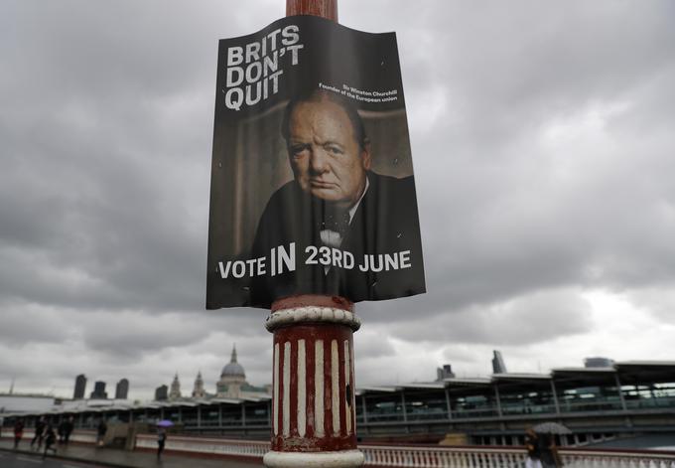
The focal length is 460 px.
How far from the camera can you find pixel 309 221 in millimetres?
5074

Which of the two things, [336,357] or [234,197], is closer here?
[336,357]

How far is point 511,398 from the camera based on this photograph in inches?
1467

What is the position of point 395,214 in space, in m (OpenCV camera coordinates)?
(0.69, -0.24, 5.52)

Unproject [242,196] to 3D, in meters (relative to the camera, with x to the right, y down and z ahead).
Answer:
(-1.15, -0.46, 5.64)

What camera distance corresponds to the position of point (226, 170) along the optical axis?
5.86 m

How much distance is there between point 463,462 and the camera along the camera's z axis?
48.8ft

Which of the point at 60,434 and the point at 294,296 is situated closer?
the point at 294,296

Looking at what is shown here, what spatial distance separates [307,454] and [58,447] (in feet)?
120

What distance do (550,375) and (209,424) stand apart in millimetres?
40309

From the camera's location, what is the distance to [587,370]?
29.1m

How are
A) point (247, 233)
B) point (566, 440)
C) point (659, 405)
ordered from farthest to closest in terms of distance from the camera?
point (566, 440) → point (659, 405) → point (247, 233)

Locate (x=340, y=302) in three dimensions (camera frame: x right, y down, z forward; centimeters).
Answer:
(4, 73, 495)

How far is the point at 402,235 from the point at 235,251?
1.93 metres

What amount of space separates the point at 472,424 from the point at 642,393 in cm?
1194

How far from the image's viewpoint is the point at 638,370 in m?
28.5

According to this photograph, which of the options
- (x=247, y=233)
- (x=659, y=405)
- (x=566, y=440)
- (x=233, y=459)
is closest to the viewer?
(x=247, y=233)

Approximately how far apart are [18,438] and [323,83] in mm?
41991

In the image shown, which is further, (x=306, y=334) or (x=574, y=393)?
(x=574, y=393)

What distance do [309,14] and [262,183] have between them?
2.60 meters

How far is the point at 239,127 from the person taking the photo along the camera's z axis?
5996 millimetres

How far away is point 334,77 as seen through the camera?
229 inches

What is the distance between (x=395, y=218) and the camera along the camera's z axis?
18.0 feet
